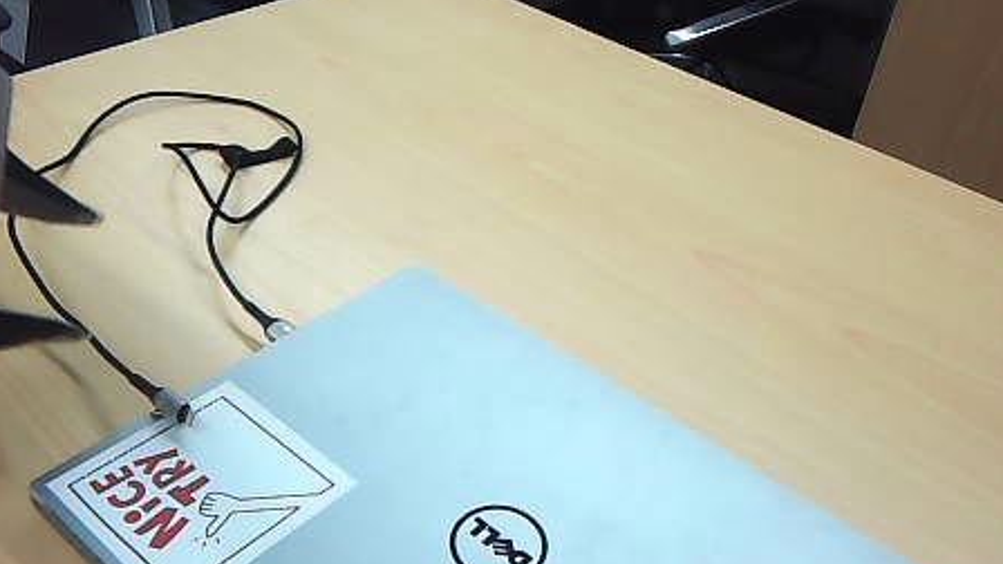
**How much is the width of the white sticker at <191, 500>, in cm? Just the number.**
8.9

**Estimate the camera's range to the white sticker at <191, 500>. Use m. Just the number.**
0.421

